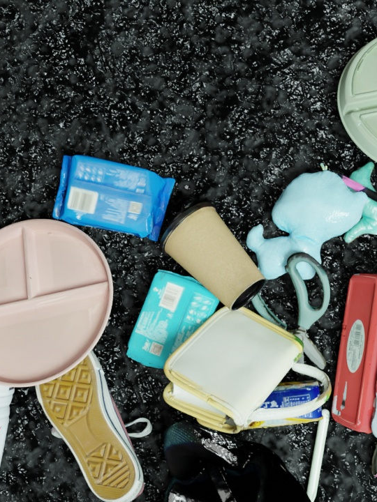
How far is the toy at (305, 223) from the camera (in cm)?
85.1
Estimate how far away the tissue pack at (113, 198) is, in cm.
87.0
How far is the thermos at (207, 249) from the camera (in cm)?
82.5
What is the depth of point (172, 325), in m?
0.829
